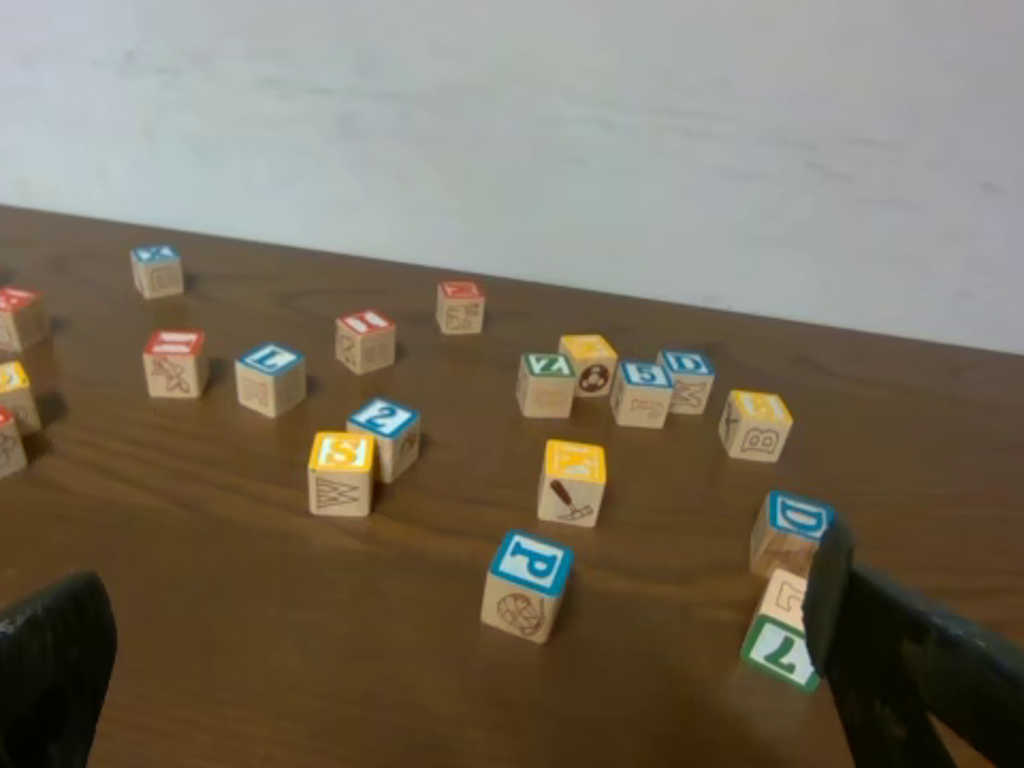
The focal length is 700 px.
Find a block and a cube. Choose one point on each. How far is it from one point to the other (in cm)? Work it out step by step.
Block: pixel (532, 564), depth ≈ 29.2 cm
Cube: pixel (385, 419), depth ≈ 37.0 cm
Gap across the image ≈ 9.0 cm
Depth gap = 37.0 - 29.2 = 7.8 cm
Total distance = √(gap across the image² + depth gap²) = √(9.0² + 7.8²) = 11.9 cm
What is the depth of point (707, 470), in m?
0.407
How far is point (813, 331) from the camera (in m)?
0.582
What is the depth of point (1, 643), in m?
0.072
